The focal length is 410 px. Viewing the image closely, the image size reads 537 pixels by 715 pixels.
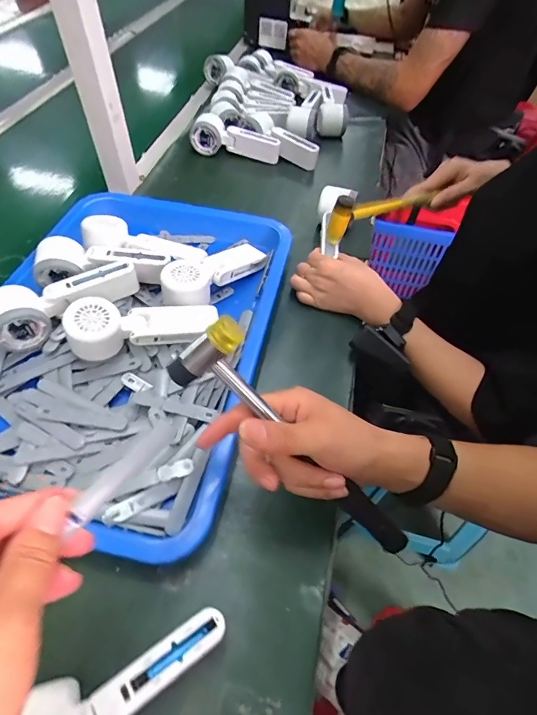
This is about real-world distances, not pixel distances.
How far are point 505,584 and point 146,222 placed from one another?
3.895 ft

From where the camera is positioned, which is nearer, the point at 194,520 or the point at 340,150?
the point at 194,520

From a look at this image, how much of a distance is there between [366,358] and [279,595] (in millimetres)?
265

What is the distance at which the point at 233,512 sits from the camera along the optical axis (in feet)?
1.281

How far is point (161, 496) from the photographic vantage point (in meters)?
0.379

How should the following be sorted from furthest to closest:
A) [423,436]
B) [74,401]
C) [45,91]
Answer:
[45,91] → [74,401] → [423,436]

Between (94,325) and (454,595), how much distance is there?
1091 millimetres

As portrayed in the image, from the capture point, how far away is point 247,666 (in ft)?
1.048

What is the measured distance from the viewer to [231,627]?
33.2cm

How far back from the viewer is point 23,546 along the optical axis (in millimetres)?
191

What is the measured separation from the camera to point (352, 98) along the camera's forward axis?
0.938m

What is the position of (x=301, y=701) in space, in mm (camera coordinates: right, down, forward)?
(25, 263, 310)

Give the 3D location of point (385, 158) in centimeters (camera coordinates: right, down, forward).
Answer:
(33.0, -56.3, 114.8)

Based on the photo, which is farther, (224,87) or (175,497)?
(224,87)

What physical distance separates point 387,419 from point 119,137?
0.572 m

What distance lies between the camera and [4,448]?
39.9 centimetres

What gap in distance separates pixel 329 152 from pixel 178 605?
2.732ft

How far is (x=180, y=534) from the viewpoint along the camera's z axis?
35.0cm

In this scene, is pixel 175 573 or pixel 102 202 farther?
pixel 102 202

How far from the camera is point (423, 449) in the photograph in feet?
1.106

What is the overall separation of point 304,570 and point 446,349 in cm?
30.2

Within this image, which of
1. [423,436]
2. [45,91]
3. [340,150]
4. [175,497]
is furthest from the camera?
[45,91]

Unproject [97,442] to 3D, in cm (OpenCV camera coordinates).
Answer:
(-17.0, 8.4, 40.4)
